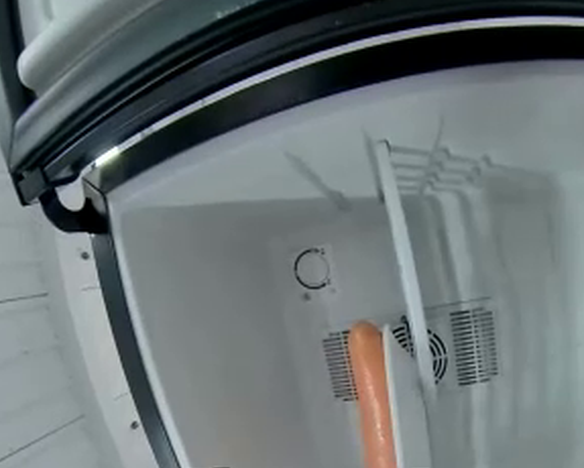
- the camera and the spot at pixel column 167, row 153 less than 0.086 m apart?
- No.
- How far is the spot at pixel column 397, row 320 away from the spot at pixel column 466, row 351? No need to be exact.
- 0.09 m.
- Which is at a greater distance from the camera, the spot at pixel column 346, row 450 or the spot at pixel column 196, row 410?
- The spot at pixel column 346, row 450.
